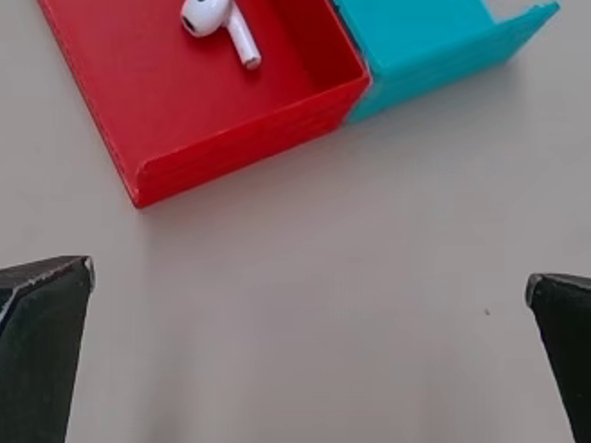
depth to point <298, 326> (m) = 0.21
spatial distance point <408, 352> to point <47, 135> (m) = 0.13
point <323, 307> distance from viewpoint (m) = 0.22
